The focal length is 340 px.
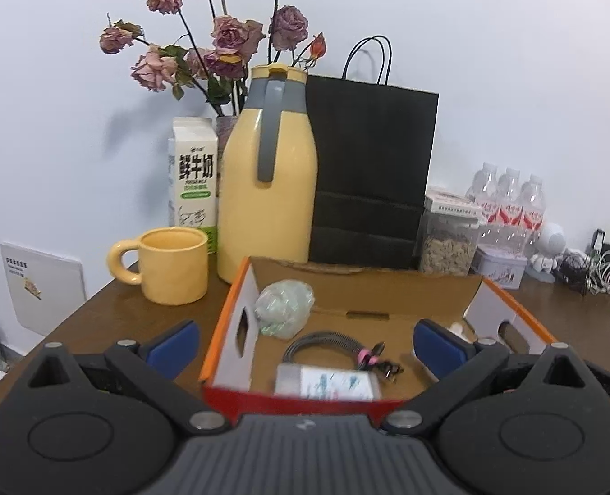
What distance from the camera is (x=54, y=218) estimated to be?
755mm

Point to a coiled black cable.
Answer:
(338,342)

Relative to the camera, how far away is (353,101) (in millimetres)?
525

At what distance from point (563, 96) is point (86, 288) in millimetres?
1343

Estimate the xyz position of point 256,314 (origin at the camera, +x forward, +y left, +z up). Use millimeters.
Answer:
(368, 54, -75)

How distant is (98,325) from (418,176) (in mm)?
522

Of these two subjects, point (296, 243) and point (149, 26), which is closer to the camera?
point (296, 243)

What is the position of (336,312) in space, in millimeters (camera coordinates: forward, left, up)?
(431, -41, -85)

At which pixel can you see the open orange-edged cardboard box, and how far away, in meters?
(354, 294), 0.424 meters

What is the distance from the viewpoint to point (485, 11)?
511mm

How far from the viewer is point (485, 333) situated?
15.09 inches

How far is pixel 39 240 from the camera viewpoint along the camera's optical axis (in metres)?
0.784

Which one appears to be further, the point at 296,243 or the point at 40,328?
the point at 40,328

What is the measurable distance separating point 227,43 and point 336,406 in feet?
1.523

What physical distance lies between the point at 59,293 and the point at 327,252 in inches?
32.78

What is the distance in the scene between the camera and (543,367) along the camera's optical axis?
0.234 feet

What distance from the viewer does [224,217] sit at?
459 mm

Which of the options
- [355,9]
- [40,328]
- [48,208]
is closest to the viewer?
[355,9]

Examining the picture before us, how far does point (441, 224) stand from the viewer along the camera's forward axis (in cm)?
54.7
